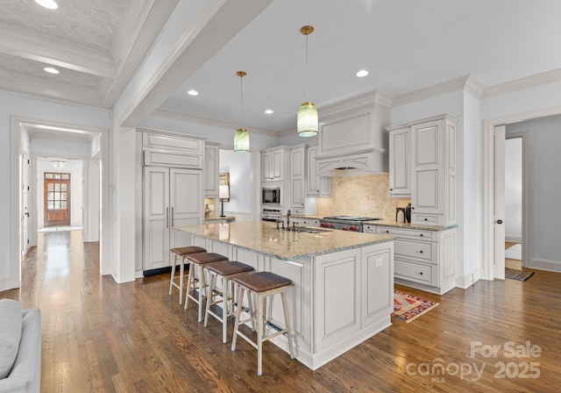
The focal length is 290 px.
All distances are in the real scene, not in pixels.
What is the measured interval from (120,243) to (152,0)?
3342 mm

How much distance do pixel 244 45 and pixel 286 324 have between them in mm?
2763

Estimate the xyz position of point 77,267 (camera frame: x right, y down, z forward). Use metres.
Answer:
(-3.67, 1.28, 5.18)

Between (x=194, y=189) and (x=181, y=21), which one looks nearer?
(x=181, y=21)

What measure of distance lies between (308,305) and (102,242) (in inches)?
159

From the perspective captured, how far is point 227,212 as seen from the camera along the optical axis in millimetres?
7980

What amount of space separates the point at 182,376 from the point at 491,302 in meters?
3.52

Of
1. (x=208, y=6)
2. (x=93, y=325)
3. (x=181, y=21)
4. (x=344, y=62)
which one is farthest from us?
(x=344, y=62)

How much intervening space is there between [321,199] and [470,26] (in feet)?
13.0

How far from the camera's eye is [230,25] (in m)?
1.81

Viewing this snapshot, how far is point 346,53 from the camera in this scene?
3217 millimetres

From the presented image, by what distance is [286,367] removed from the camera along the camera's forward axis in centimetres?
217

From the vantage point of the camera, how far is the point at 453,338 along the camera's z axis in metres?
2.60

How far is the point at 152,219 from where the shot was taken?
4.67 m

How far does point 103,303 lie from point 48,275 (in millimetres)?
2020

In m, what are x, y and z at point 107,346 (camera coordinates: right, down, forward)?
(-1.50, 1.30, 2.48)

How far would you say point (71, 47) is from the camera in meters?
3.15

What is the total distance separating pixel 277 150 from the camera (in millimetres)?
6301

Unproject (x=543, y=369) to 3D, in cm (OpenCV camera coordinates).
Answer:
(195, 129, 213)

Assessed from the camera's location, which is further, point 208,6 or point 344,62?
point 344,62

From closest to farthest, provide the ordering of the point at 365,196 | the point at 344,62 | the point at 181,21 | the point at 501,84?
the point at 181,21 < the point at 344,62 < the point at 501,84 < the point at 365,196

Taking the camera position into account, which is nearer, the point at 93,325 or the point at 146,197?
the point at 93,325

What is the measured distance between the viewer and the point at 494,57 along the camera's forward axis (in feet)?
10.9
